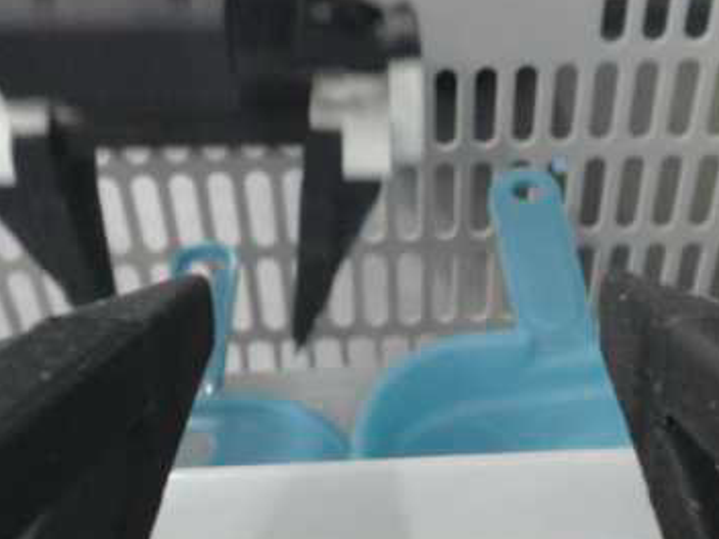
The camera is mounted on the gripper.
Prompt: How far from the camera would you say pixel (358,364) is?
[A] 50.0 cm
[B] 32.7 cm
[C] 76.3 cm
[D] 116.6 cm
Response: [A]

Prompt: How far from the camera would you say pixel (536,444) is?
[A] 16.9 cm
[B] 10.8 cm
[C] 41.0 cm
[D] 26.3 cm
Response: [C]

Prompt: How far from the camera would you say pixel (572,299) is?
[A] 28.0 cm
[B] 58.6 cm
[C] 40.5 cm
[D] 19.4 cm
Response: [C]

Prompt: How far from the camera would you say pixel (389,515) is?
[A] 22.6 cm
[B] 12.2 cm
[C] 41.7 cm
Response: [A]

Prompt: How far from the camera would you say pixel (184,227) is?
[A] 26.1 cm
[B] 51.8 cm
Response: [B]

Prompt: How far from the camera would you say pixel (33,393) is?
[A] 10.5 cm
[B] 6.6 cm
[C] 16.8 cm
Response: [A]

